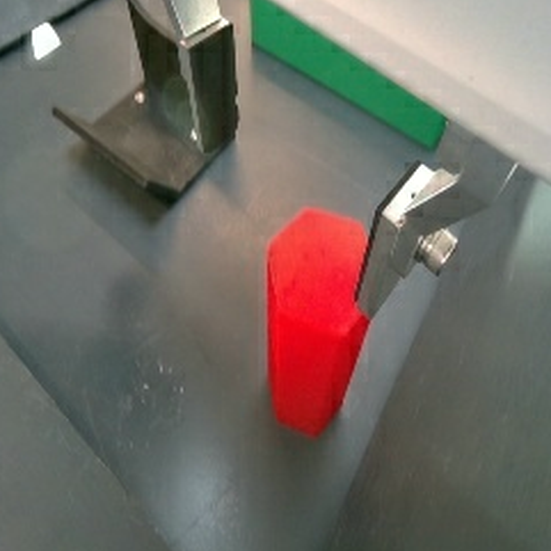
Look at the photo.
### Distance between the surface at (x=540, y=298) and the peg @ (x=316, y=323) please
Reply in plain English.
My estimate is 139 millimetres.

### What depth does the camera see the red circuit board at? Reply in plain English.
This image doesn't seem to have a red circuit board in it.

